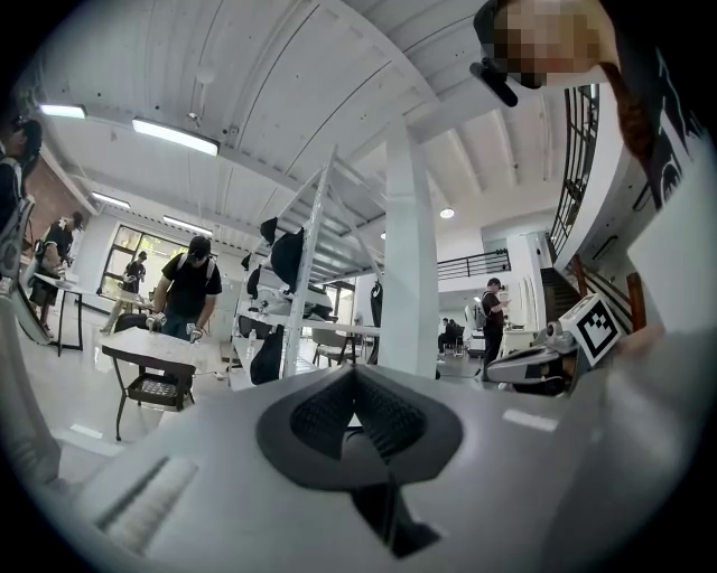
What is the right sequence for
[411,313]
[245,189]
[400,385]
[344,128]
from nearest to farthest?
[400,385]
[411,313]
[344,128]
[245,189]

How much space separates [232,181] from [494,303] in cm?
457.2

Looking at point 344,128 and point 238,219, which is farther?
point 238,219

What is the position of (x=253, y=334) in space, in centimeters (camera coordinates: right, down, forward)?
(-94.9, 49.8, 143.1)

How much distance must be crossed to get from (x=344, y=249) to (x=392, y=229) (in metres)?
0.305

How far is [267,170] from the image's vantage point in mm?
1905

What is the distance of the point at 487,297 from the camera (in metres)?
2.250

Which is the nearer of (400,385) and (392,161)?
(400,385)

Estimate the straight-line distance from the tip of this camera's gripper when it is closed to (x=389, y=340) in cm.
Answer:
72.7

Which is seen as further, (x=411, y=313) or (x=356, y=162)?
(x=356, y=162)

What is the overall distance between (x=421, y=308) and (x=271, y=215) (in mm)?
3424

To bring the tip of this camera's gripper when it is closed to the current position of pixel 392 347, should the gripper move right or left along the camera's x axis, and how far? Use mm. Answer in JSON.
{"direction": "right", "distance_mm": 175}

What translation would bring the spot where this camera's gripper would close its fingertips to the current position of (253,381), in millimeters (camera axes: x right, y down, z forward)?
(-370, 307, 397)

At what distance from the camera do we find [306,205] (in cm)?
119.2

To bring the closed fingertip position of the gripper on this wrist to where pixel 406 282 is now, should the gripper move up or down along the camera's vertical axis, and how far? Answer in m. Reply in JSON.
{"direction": "up", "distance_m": 0.049}

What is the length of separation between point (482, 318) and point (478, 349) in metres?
2.705

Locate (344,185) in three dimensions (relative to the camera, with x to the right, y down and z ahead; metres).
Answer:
(-0.060, -0.623, 1.000)

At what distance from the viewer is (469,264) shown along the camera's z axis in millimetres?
5205

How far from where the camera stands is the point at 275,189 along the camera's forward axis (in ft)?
7.914

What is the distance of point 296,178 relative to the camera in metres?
2.174

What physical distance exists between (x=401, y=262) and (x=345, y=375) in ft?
2.650

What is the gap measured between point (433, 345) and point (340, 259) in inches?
29.83

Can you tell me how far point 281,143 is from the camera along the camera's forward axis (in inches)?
63.45

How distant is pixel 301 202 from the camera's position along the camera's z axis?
1153mm

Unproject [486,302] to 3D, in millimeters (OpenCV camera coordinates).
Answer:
(2074, 329, 2234)

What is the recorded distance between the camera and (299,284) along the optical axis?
61.3 cm

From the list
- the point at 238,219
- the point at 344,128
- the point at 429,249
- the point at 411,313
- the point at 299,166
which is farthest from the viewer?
the point at 238,219
